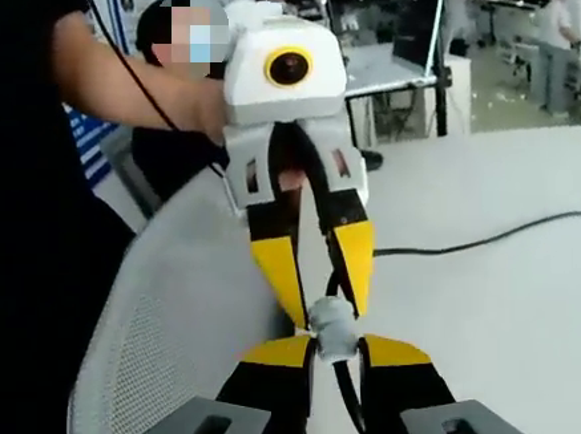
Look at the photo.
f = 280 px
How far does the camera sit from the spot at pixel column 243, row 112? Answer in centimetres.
That's 16.0 cm.
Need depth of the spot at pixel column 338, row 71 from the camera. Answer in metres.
Estimated at 0.145 m.
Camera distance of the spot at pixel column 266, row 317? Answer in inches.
13.0 in from the camera.
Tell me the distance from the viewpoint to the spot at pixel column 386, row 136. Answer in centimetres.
It's about 205.6 cm away.
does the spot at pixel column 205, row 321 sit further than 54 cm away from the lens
No.
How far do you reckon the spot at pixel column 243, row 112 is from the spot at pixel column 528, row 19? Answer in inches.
That's roughly 224.5 in.
